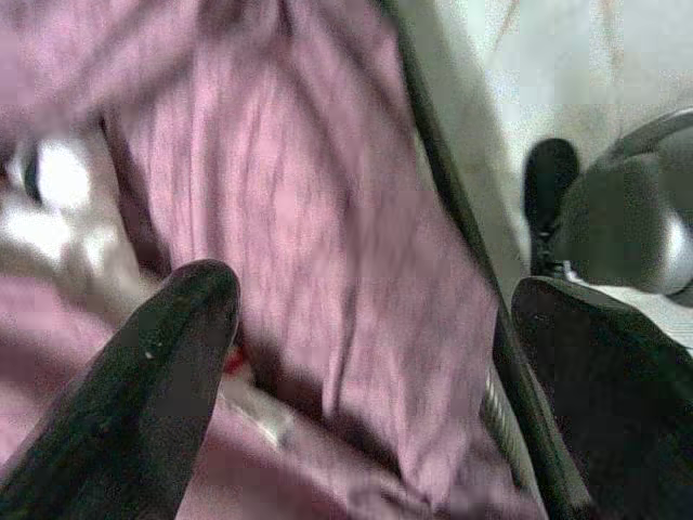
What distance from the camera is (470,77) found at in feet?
1.893

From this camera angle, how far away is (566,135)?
1.835 feet

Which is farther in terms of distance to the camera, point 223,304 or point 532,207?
point 532,207

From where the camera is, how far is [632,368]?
2.53 inches

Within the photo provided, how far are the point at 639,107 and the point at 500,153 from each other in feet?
0.544

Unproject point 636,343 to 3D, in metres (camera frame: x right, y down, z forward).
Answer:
(0.043, 0.012, 0.065)

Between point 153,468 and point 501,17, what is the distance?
0.648 m

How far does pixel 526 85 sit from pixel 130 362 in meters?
0.613

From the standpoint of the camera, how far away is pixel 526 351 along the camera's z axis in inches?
3.91

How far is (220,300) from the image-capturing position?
89 mm

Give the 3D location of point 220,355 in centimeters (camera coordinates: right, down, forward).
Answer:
(-2.7, 2.0, 9.4)

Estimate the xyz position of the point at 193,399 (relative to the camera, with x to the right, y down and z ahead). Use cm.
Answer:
(-2.7, 2.4, 7.7)

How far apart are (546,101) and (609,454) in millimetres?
583

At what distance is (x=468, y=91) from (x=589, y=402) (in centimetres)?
57.4

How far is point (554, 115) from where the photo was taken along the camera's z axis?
1.835ft

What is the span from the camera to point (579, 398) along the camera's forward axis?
0.077 meters

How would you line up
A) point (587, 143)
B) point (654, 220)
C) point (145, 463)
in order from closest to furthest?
point (145, 463), point (654, 220), point (587, 143)

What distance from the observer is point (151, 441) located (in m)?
0.062

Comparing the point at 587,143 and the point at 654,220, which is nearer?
the point at 654,220

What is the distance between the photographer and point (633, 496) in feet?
0.214

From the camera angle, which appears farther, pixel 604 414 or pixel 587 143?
pixel 587 143

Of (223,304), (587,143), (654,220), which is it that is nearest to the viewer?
(223,304)
